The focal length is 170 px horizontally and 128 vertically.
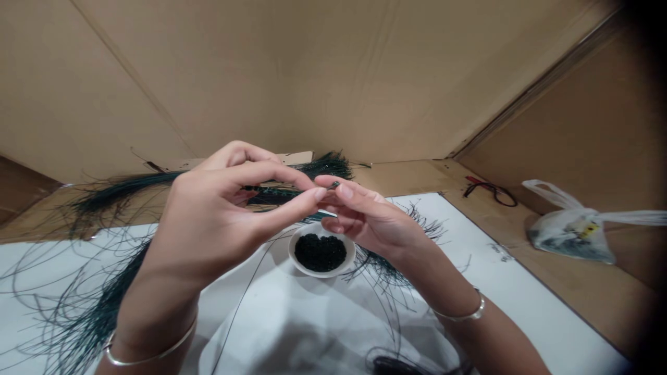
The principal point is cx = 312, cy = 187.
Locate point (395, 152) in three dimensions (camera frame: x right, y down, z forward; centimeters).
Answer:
(26.4, -15.0, 52.6)

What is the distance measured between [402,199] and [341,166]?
0.205 metres

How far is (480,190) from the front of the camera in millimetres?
480

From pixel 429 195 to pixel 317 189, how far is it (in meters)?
0.473

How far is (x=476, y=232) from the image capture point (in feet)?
1.254

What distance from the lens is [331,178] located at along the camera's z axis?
0.133 metres

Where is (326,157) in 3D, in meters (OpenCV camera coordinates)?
(0.040, -0.115, 0.476)

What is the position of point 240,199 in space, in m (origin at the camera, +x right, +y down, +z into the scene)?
(-0.054, 0.011, 0.124)

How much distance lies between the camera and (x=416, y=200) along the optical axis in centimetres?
44.9

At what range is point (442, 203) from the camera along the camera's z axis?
443 millimetres

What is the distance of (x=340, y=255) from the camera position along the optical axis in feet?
1.007

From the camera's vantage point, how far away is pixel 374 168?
1.742 feet

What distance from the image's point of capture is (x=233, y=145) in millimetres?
113

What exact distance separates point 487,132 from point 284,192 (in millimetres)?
690

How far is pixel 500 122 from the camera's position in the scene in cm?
45.5

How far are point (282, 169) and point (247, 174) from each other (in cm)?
2.2

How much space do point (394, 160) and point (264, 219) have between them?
1.881 ft
